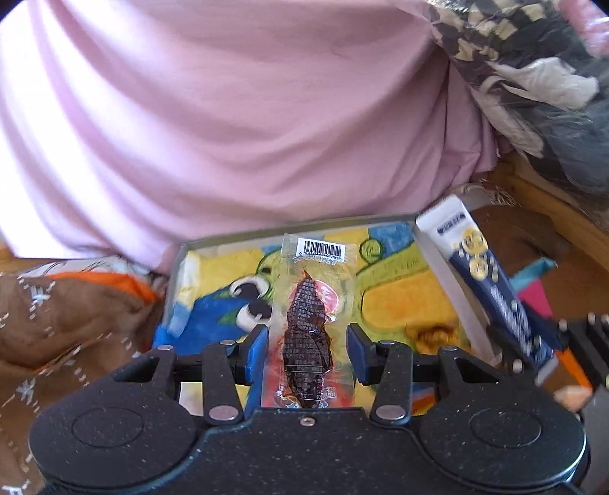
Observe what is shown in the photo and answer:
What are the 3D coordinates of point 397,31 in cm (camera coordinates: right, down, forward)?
(13.6, -34.8, 30.7)

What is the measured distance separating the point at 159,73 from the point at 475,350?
49.4 centimetres

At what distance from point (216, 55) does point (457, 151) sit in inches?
15.89

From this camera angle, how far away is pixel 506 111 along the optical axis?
276 millimetres

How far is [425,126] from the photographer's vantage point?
400 millimetres

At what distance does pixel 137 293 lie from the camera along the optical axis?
31.4 centimetres

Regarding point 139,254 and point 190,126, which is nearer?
point 190,126

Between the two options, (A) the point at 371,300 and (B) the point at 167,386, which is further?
(A) the point at 371,300

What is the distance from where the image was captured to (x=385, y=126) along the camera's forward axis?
372 millimetres

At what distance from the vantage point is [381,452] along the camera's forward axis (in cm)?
4.6

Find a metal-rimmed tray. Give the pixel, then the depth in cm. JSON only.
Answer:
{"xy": [297, 228], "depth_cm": 38.7}

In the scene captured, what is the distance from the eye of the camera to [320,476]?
40 millimetres

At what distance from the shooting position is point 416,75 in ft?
1.163

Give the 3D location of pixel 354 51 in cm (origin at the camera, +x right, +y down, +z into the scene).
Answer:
(6.8, -30.5, 32.4)

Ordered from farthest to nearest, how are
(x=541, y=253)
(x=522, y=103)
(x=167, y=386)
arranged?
(x=541, y=253)
(x=522, y=103)
(x=167, y=386)

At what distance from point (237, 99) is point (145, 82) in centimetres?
12.4

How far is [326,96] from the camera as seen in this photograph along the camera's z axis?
334 mm

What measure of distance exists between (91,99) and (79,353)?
11.93 inches
